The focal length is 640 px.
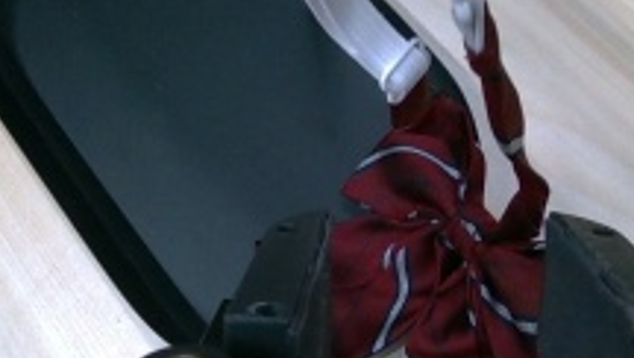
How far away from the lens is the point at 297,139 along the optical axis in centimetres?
28.8

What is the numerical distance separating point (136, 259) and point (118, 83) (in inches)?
3.41

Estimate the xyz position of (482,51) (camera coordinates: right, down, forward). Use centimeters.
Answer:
(3.2, -2.4, 12.1)

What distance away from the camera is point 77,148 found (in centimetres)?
30.8

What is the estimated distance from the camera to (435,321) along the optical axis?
218 mm

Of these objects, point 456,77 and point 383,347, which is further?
point 456,77

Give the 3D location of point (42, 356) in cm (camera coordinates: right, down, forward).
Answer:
(-11.7, 7.6, 28.0)

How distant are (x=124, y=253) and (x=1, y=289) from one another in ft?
0.19

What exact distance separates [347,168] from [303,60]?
0.188 ft

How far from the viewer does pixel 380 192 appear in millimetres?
252

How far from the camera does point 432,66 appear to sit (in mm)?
274

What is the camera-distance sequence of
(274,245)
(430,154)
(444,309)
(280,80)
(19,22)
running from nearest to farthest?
1. (274,245)
2. (444,309)
3. (430,154)
4. (280,80)
5. (19,22)

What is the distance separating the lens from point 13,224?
303 millimetres

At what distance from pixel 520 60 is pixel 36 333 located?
243mm

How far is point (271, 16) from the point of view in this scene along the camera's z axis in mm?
309

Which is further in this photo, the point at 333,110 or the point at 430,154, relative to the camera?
the point at 333,110

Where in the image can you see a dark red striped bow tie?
(444, 303)

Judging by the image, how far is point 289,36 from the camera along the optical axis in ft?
1.00
